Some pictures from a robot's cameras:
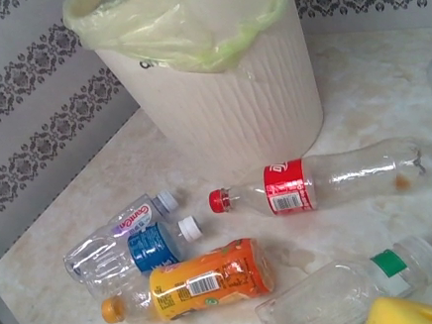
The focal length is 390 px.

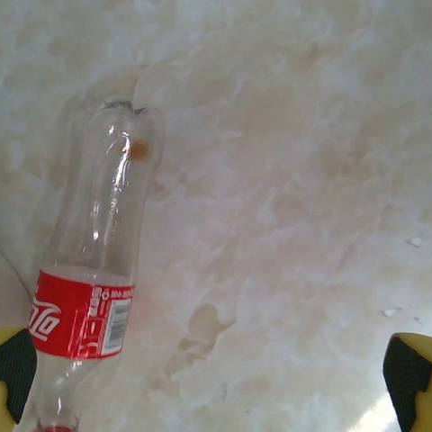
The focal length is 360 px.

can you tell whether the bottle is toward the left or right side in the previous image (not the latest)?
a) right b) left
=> a) right
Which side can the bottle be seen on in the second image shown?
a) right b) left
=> b) left
